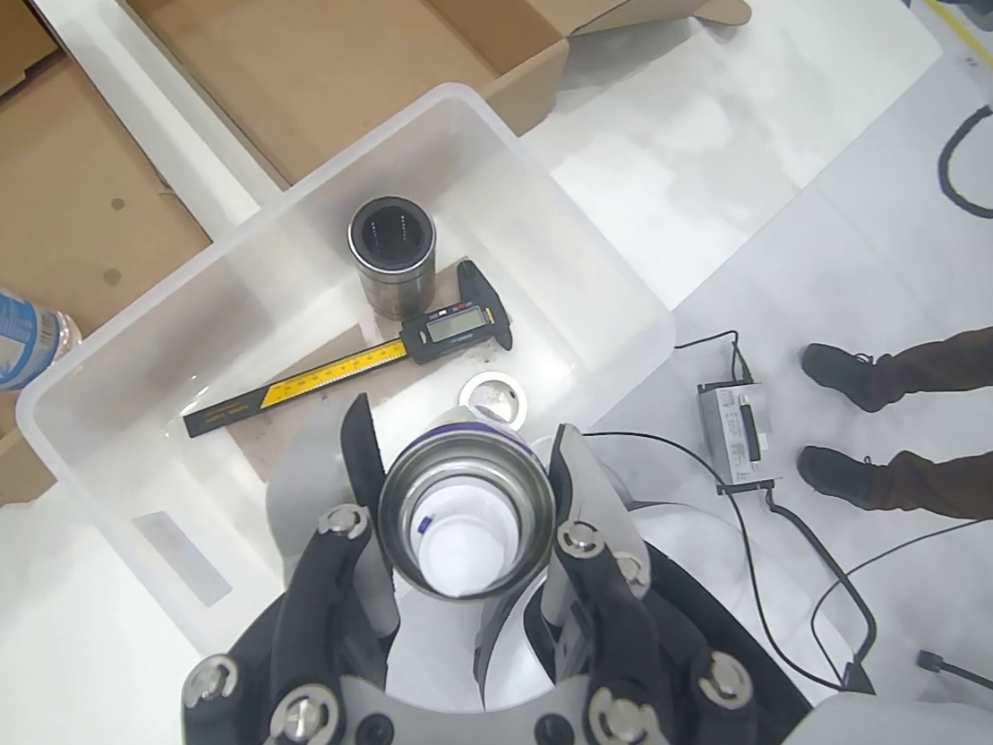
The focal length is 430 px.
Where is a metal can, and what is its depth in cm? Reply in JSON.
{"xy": [390, 230], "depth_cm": 26.3}
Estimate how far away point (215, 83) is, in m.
0.320
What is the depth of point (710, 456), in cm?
109.8
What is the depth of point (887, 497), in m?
0.947
